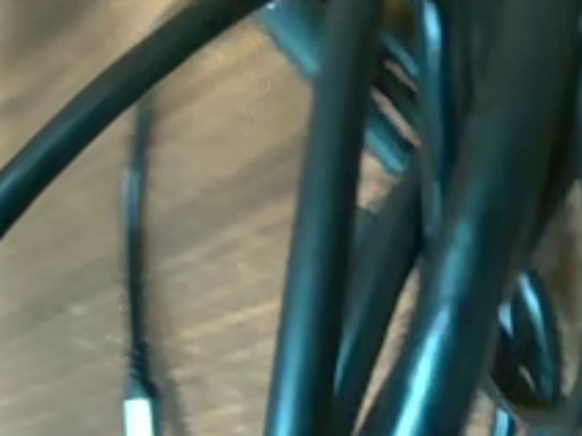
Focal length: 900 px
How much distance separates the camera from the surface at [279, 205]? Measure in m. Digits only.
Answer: 0.217
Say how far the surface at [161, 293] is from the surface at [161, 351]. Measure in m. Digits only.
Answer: 0.018
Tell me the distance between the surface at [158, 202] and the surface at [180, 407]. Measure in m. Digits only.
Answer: 0.060
